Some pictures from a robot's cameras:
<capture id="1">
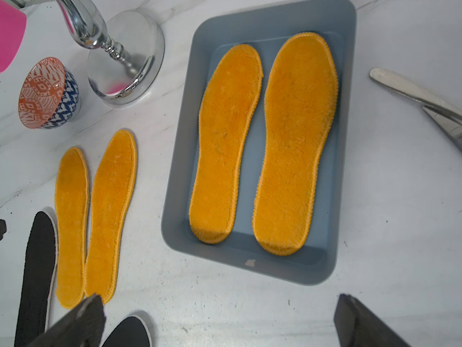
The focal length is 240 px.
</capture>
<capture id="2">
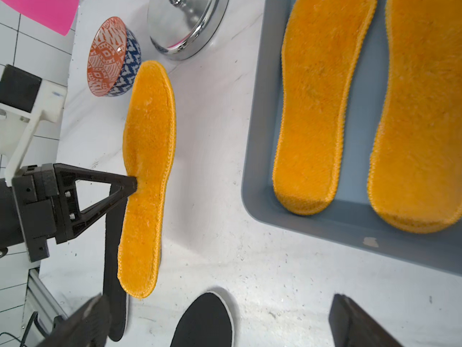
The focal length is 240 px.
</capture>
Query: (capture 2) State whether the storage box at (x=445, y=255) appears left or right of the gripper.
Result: right
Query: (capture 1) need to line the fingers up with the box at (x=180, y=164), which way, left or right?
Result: left
